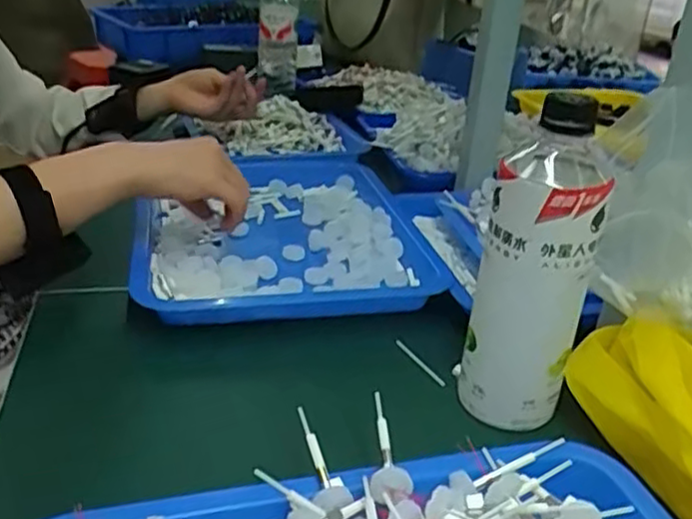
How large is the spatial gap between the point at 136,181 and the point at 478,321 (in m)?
0.30

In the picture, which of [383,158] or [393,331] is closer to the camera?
[393,331]

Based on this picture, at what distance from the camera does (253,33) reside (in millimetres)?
1376

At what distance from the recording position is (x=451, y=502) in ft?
1.08

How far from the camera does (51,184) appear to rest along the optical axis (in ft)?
1.79

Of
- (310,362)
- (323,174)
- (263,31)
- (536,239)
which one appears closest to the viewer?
(536,239)

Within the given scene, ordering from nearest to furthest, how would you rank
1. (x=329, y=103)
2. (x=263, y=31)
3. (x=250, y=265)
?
1. (x=250, y=265)
2. (x=329, y=103)
3. (x=263, y=31)

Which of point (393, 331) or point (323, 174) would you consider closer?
point (393, 331)

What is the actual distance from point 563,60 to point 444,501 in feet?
4.55

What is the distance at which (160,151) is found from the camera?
567mm

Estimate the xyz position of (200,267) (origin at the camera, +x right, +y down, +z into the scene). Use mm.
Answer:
(-127, 7, 605)

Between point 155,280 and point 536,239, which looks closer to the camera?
point 536,239

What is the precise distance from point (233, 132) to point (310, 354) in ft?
1.68

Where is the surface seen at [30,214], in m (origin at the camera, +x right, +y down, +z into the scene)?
(-0.236, -0.034, 0.516)

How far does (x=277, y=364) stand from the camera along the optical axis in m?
0.54

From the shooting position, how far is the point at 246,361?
53.0cm

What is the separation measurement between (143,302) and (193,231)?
0.540ft

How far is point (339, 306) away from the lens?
1.874 feet

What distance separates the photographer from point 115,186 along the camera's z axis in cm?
56.8

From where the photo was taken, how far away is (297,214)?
0.76 meters

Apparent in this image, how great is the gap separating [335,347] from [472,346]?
0.12 meters

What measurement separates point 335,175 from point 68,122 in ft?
1.14

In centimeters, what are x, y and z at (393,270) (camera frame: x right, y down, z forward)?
(4.4, 1.1, 64.3)
